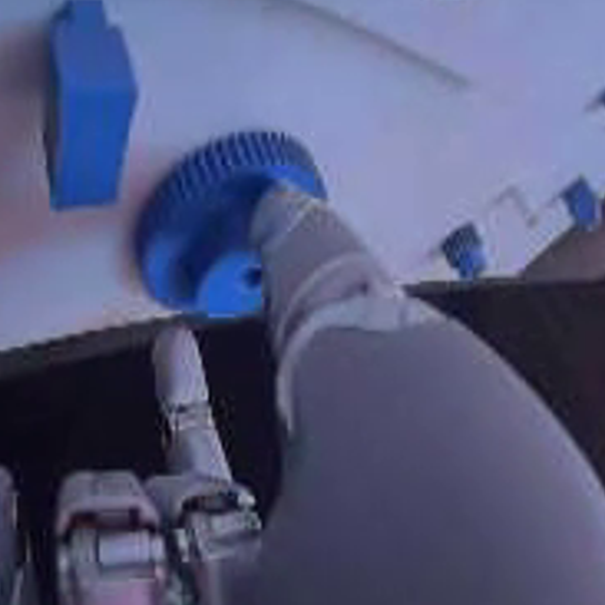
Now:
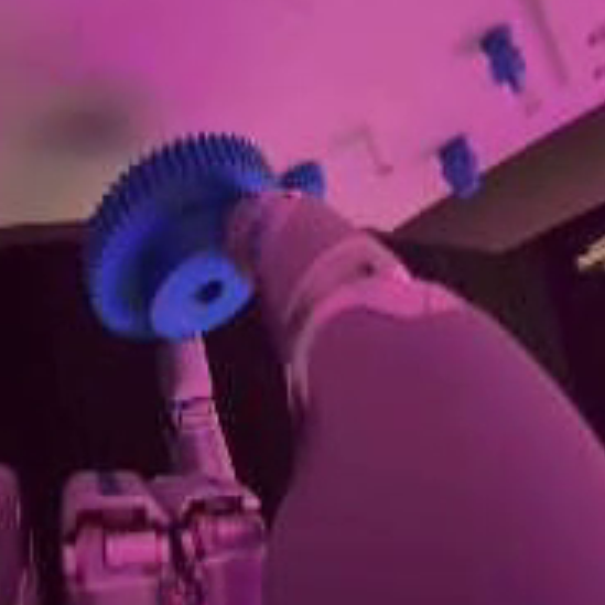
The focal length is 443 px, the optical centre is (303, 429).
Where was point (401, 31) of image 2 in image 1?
[552, 104]
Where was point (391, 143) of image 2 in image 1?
[535, 196]
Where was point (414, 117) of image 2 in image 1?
[553, 169]
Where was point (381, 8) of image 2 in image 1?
[542, 90]
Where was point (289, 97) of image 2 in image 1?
[468, 170]
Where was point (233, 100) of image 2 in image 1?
[430, 179]
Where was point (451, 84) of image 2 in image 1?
[581, 137]
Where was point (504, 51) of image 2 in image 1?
out of view
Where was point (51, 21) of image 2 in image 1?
[325, 121]
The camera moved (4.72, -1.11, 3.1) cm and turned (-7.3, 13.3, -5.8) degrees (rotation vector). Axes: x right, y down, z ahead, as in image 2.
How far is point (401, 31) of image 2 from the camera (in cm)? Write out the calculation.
In image 1: (552, 104)
Lens distortion: too large to triangulate
Estimated depth ≈ 12.7 cm
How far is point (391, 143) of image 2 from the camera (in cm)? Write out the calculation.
In image 1: (535, 196)
Lens distortion: too large to triangulate
Estimated depth ≈ 20.7 cm
